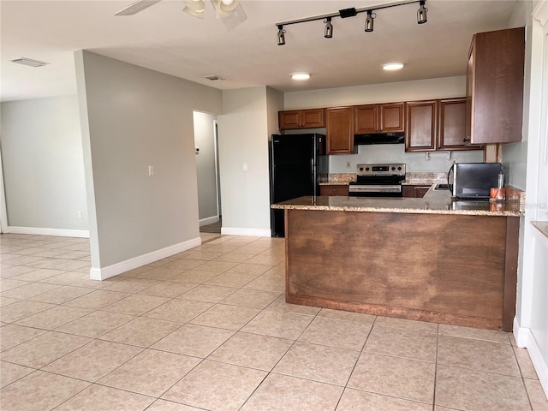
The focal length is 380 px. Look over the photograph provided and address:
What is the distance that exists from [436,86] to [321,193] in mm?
2360

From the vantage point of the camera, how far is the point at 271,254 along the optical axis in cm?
499

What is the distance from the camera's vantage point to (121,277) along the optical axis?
4188mm

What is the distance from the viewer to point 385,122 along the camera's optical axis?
19.0 ft

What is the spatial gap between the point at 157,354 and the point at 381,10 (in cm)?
305

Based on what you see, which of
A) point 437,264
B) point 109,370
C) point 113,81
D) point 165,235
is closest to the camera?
point 109,370

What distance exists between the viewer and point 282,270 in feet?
14.0

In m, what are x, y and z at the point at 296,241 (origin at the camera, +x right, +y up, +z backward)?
(0.19, -0.30, -3.21)

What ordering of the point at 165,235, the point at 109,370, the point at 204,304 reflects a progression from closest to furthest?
the point at 109,370 → the point at 204,304 → the point at 165,235

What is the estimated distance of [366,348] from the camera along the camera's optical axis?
2455 millimetres

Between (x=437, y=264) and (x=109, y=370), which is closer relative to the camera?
(x=109, y=370)

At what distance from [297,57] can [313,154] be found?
180 cm

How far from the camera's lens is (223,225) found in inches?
256

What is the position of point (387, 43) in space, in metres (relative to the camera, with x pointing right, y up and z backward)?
(1.15, 1.65, -3.82)

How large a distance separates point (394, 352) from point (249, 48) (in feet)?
10.2

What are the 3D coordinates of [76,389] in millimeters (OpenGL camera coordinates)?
(-1101, -1024, -2092)

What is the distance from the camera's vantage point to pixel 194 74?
5000mm

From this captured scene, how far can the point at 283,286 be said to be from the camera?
371cm

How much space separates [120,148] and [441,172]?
4.60 m

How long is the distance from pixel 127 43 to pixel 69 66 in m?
1.32

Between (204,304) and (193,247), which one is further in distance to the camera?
(193,247)

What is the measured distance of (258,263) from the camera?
4.61 m

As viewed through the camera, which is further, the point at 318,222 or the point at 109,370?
the point at 318,222
